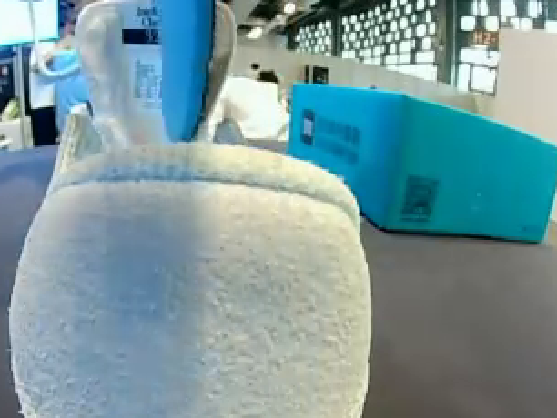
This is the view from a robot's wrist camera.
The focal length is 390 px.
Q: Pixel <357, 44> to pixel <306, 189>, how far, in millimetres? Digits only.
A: 8206
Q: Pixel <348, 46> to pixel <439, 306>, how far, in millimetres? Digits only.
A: 8063
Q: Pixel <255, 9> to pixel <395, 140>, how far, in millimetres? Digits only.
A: 7999
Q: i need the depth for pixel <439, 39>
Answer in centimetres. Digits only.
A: 603.3
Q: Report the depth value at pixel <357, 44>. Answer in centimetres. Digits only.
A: 731.7
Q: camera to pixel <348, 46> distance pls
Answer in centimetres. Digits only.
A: 739.7
